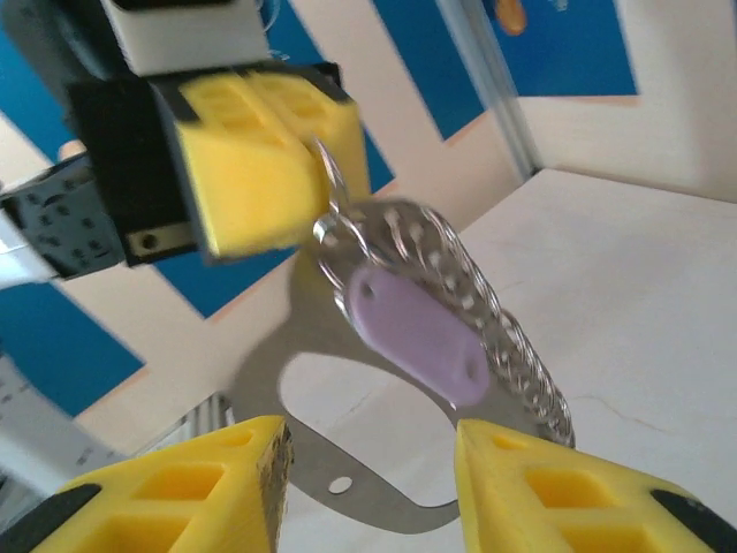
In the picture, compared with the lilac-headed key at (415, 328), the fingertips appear lower.
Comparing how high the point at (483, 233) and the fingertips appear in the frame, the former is higher.
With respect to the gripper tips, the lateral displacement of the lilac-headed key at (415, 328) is 10 millimeters to the right.
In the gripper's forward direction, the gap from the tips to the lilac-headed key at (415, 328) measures 25 millimeters.
